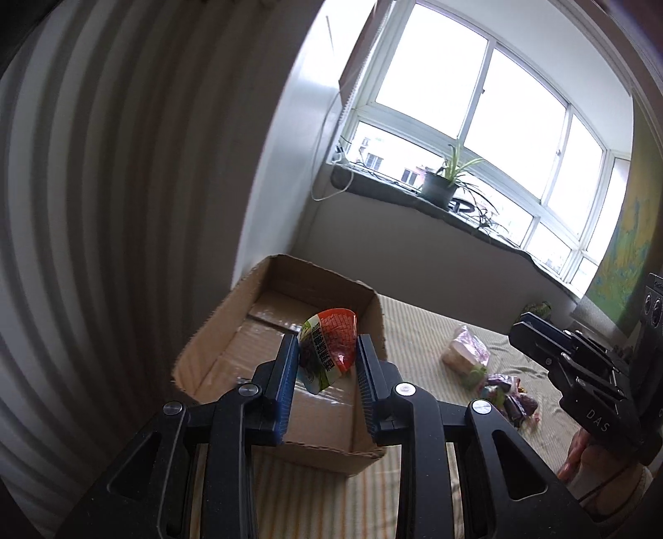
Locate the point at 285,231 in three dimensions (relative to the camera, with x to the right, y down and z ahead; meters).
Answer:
(-0.095, -0.102, 0.581)

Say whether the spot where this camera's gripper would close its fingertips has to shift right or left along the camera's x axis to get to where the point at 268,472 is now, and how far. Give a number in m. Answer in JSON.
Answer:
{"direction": "left", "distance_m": 0.046}

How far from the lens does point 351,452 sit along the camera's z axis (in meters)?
0.192

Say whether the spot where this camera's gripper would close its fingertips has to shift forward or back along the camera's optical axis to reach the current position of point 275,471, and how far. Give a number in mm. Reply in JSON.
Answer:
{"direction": "forward", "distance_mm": 27}

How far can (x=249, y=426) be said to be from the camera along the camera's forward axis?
6.2 centimetres

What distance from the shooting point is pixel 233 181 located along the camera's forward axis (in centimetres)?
20.0

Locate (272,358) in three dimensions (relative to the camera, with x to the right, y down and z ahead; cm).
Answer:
(-6.0, 9.1, 27.1)

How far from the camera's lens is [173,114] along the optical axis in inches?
6.88

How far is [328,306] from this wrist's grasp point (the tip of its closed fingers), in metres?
0.254

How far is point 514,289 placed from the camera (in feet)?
3.019

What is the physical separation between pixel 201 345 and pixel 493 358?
524 mm

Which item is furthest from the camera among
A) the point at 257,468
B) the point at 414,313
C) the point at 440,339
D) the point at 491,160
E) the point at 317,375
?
the point at 491,160

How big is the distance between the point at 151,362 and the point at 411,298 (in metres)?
0.883

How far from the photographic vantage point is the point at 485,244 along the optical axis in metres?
0.847

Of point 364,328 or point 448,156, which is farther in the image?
point 448,156

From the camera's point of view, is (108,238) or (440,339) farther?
(440,339)

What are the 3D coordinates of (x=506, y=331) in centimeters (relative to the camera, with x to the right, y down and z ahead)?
(89.6, 27.7, 102.1)

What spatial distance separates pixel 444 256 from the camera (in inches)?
34.58

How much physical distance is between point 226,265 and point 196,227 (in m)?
0.049

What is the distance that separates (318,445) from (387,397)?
17.0 cm

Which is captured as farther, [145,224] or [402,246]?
[402,246]

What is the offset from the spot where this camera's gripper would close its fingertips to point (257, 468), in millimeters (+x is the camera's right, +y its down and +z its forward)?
(-55, 118, 24)

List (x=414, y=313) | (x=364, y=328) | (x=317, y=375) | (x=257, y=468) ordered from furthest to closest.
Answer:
(x=414, y=313), (x=364, y=328), (x=257, y=468), (x=317, y=375)

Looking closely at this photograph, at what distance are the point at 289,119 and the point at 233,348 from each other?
261mm

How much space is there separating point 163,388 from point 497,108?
7.143ft

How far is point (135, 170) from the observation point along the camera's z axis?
0.189 metres

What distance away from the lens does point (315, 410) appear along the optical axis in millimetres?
226
